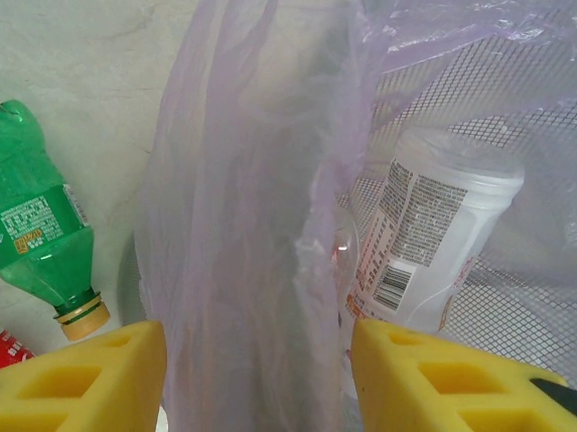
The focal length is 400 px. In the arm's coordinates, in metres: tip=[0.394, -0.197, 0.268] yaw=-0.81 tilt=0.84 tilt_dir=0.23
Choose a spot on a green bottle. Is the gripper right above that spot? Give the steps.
Green bottle: pixel (24, 216)
Going straight down, the gripper lands at: (106, 308)
Offset right in the picture ≈ -0.055 m
Offset up in the picture ≈ 0.055 m
Picture right, in the arm's axes = (cos(yaw), sin(yaw)) = (cos(-0.81), sin(-0.81)) = (0.689, -0.724)
Picture up, in the arm's axes = (-sin(yaw), cos(yaw)) = (0.724, 0.689)
Move = offset right · picture right + offset up · picture up = -0.055 · (0.689, -0.724) + 0.055 · (0.724, 0.689) = (0.002, 0.078) m
Target = tip + move = (0.394, -0.197) + (0.002, 0.078) = (0.396, -0.119) m
Distance to move = √(0.002² + 0.078²) = 0.078 m
Lined up (within 0.02 m)? 0.078 ≥ 0.02, so no
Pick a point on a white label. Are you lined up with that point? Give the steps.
White label: pixel (432, 232)
Going straight down, the gripper lands at: (106, 308)
Offset right in the picture ≈ 0.147 m
Offset up in the picture ≈ 0.043 m
Picture right, in the arm's axes = (cos(yaw), sin(yaw)) = (cos(-0.81), sin(-0.81)) = (0.689, -0.724)
Picture up, in the arm's axes = (-sin(yaw), cos(yaw)) = (0.724, 0.689)
Move = offset right · picture right + offset up · picture up = 0.147 · (0.689, -0.724) + 0.043 · (0.724, 0.689) = (0.132, -0.077) m
Target = tip + move = (0.394, -0.197) + (0.132, -0.077) = (0.526, -0.274) m
Distance to move = √(0.132² + (-0.077)²) = 0.153 m
Lined up (within 0.02 m)? 0.153 ≥ 0.02, so no
